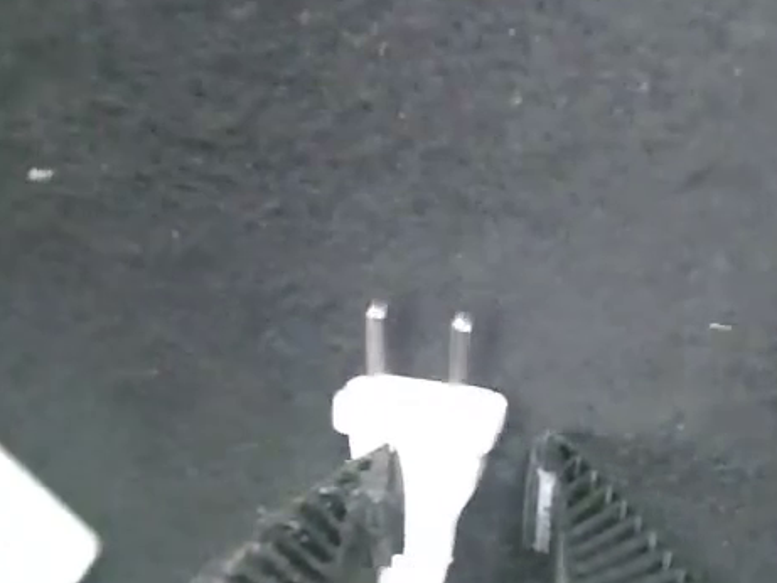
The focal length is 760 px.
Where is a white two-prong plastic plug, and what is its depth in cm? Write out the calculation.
Pixel: (440, 425)
Edges: (334, 421), (481, 476)
Apparent span = sqrt((481 - 334)^2 + (476 - 421)^2) = 157 px
True span ≈ 2.4 cm
Depth = focal length * true span / apparent span = 760 * 2.4 / 157 = 11.6 cm
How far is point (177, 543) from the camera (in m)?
0.128
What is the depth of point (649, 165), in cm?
11.2
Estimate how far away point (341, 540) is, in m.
0.102
